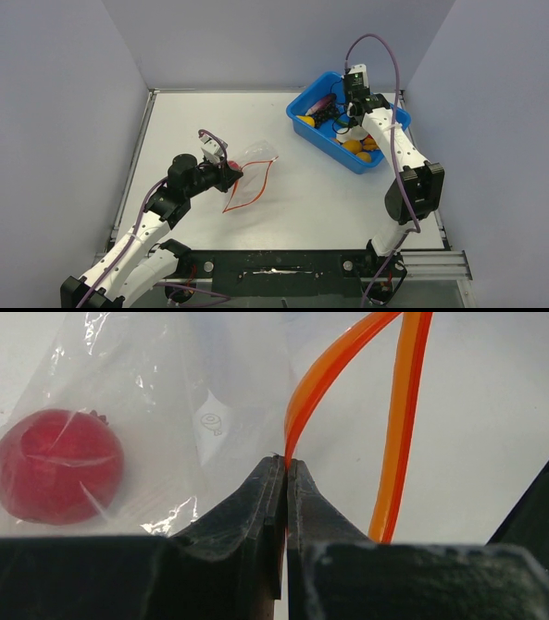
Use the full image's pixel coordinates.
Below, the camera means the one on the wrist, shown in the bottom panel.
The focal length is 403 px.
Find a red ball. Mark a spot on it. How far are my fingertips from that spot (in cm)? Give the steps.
Where the fingertips would meet: at (287, 465), depth ≈ 14.9 cm
Red ball: at (57, 465), depth ≈ 29.1 cm
Ahead = object depth - fingertip depth = 29.1 - 14.9 = 14.2 cm
Right of the fingertips ≈ -17.2 cm
Down from the fingertips ≈ 1.6 cm
Straight-line distance = sqrt(ahead^2 + right^2 + down^2) = sqrt(14.2^2 + (-17.2)^2 + 1.6^2) = 22.4 cm
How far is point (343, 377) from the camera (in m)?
0.397
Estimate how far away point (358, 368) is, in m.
0.406
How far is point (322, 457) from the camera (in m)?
0.362
